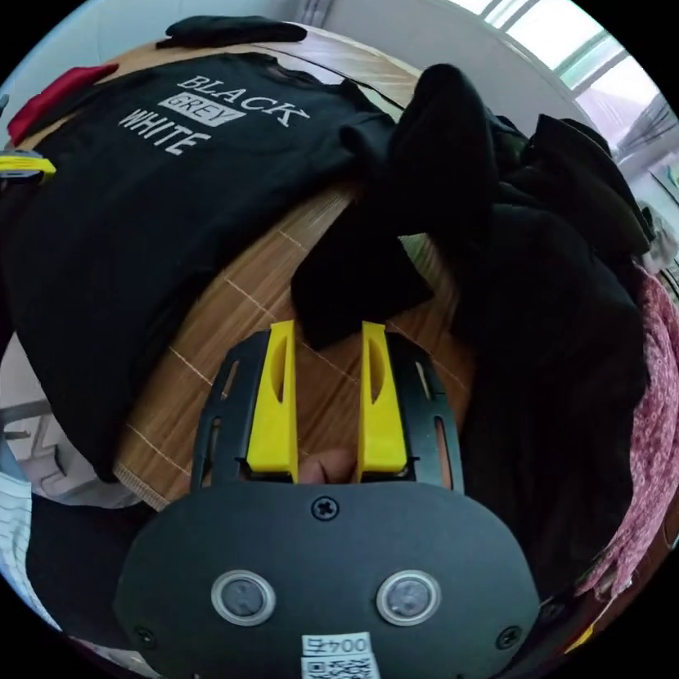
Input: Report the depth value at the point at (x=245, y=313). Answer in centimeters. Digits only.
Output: 19.2
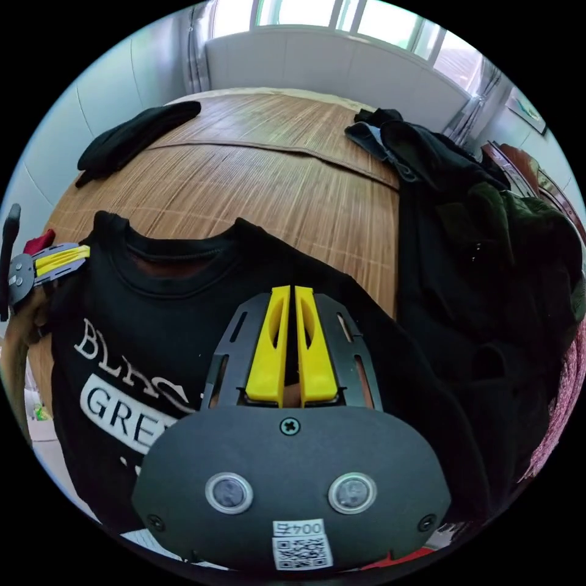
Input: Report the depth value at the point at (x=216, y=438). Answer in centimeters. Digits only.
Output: 4.0
